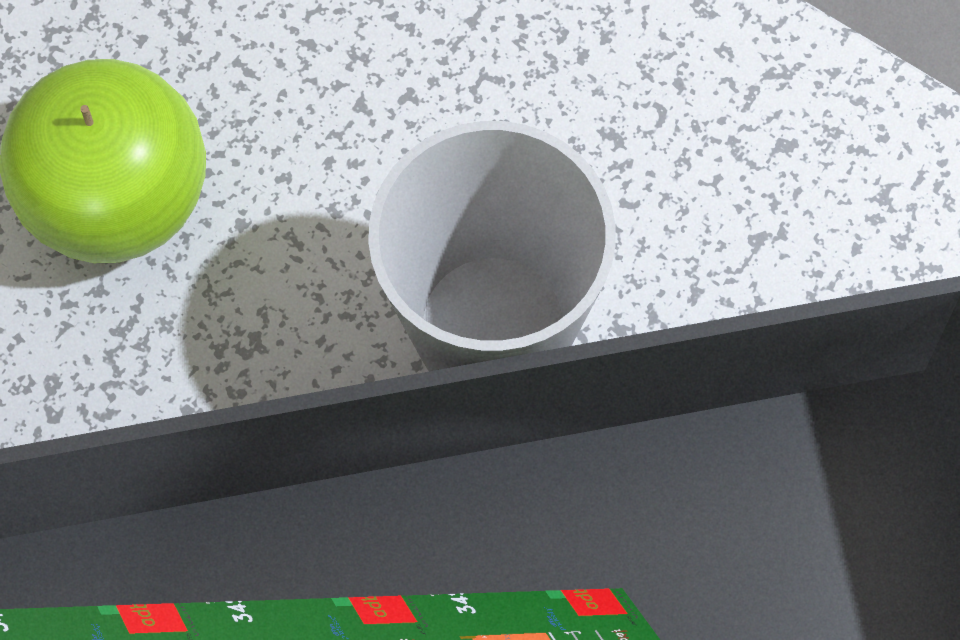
Is pixel (57, 298) less than 0.5 meters away from where the picture was taken?
(1) No
(2) Yes
Answer:
(1) No
Estimate the true distance between pixel (564, 38) and the cup @ (491, 242).
(1) 0.21 meters
(2) 0.13 meters
(3) 0.08 meters
(4) 0.34 meters
Answer:
(3) 0.08 meters
At what distance from the camera does pixel (481, 304) appear?
(1) 1.42 meters
(2) 0.84 meters
Answer:
(2) 0.84 meters
Distance of pixel (956, 437) from the lens?
(1) 0.80 meters
(2) 0.14 meters
(3) 0.45 meters
(4) 0.25 meters
Answer:
(1) 0.80 meters
Compute the norm of the vector from pixel (28, 163) to pixel (390, 249).
(1) 0.06 meters
(2) 0.03 meters
(3) 0.01 meters
(4) 0.12 meters
Answer:
(4) 0.12 meters
Estimate how far pixel (938, 18) lies from pixel (481, 304) in the physical scene.
(1) 0.94 meters
(2) 0.32 meters
(3) 1.60 meters
(4) 0.55 meters
Answer:
(1) 0.94 meters
Tell me the distance between the camera and the cup @ (491, 242).
(1) 3.76 meters
(2) 0.83 meters
(3) 1.38 meters
(4) 2.28 meters
Answer:
(2) 0.83 meters
Between pixel (938, 18) and pixel (390, 249), which is nearer the lens?
(1) pixel (390, 249)
(2) pixel (938, 18)
Answer:
(1) pixel (390, 249)
